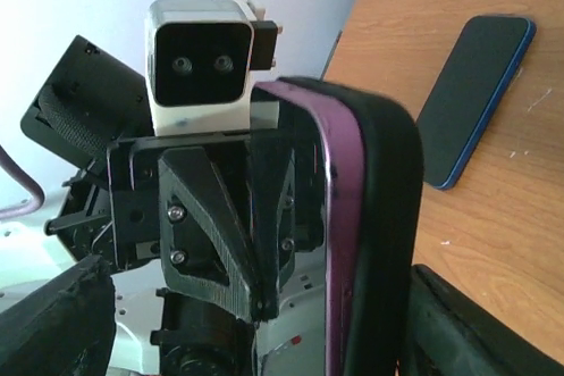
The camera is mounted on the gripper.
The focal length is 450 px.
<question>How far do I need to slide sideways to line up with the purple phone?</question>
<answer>14 millimetres to the right.</answer>
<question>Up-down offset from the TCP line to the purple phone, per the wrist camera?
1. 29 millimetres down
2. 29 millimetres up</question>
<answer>2. 29 millimetres up</answer>
